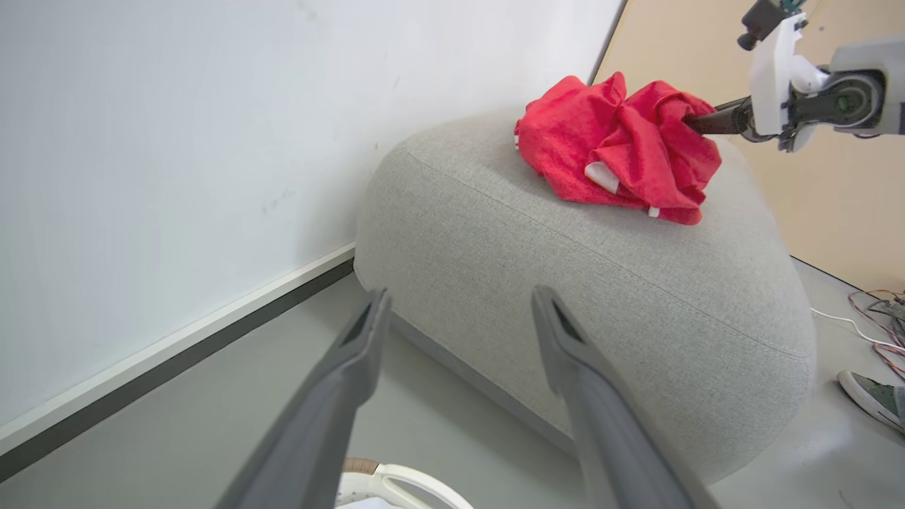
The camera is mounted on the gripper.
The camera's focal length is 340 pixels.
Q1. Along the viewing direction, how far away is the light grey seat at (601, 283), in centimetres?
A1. ~34.2 centimetres

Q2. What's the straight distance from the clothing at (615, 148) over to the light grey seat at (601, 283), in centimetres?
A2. ~14.4 centimetres

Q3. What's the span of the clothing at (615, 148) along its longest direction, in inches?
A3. ~8.8 inches

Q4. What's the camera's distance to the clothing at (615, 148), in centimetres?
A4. ~35.7 centimetres

